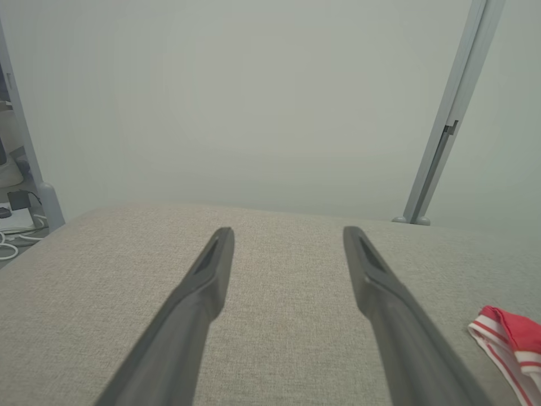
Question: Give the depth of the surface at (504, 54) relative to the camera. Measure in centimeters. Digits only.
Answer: 56.2

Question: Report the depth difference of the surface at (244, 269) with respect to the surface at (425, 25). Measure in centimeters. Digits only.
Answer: -25.8

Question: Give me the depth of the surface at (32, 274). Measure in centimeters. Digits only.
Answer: 29.5

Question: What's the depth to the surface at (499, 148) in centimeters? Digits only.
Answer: 64.6

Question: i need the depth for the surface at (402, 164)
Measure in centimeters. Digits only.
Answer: 68.5

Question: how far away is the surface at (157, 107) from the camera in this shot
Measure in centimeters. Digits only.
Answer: 67.8

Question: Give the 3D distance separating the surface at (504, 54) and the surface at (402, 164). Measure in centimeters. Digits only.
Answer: 32.1

